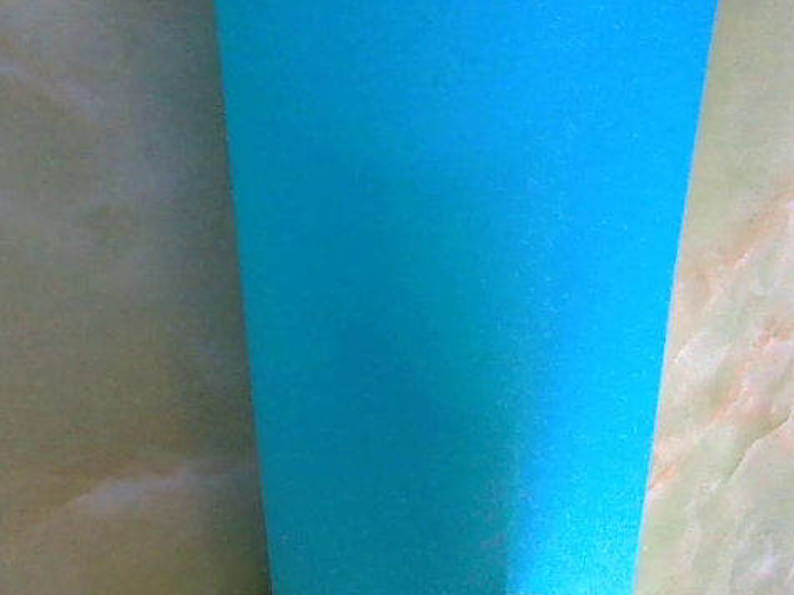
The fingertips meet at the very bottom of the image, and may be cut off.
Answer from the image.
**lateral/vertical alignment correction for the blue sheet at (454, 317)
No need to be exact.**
Right by 7 millimeters, then up by 42 millimeters.

